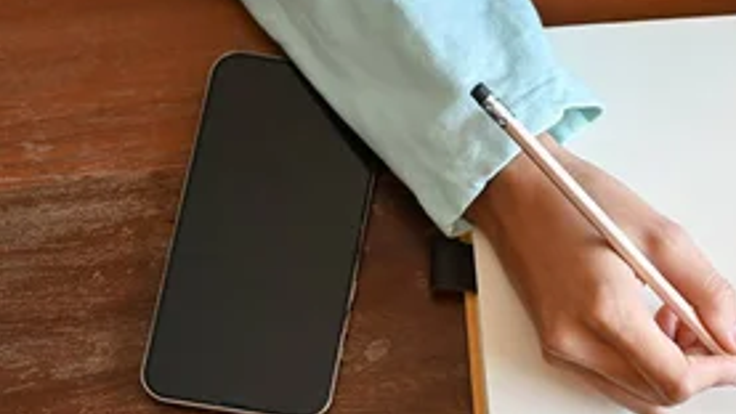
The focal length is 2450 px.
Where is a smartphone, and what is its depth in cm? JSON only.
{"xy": [261, 250], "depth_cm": 101.2}
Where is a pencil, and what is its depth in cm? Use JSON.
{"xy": [607, 226], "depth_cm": 97.3}
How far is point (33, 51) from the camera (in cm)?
103.7
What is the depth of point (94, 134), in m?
1.030
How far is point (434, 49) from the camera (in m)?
1.014
